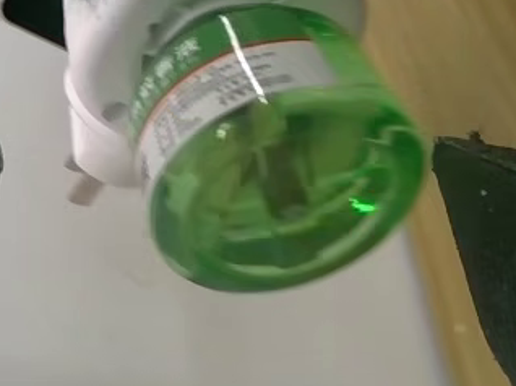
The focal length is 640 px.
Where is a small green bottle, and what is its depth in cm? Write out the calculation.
Location: (276, 201)
Endpoints: (183, 33), (339, 266)
Apparent size = √((339 − 183)² + (266 − 33)²) = 280 px
True size ≈ 4.6 cm
Distance from the camera = focal length × true size ÷ apparent size = 640 × 4.6 ÷ 280 = 10.5 cm
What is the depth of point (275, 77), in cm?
9.0
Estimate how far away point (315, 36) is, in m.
0.10
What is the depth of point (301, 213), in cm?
10.2
